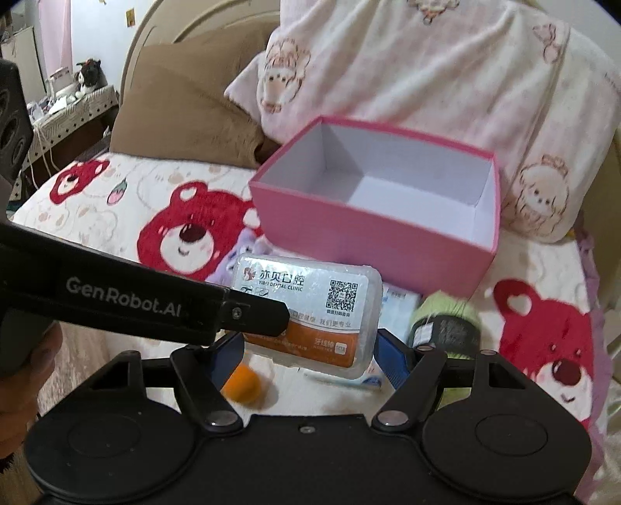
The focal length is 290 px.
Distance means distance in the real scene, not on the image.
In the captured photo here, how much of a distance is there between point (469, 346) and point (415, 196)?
300mm

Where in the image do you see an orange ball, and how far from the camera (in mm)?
[244, 383], 279 mm

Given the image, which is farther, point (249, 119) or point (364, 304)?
point (249, 119)

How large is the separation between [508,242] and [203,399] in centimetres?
49.1

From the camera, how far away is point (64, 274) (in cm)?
6.1

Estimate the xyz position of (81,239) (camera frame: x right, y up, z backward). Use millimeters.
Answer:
(-475, 71, -479)

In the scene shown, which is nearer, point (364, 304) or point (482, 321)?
point (364, 304)

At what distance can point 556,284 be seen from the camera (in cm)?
33.4

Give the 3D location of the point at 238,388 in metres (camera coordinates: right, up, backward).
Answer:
(-0.069, -0.118, -0.278)

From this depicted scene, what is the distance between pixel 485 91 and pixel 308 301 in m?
0.439

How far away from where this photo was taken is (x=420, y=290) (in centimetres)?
34.0

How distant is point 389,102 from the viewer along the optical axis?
40.2 centimetres

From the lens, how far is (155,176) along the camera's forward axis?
590mm

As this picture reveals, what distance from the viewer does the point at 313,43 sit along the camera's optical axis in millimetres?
394

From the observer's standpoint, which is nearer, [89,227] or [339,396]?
[339,396]

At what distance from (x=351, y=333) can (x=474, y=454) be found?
86mm

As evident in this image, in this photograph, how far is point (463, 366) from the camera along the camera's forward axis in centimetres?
8.4

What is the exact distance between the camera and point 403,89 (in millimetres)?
381
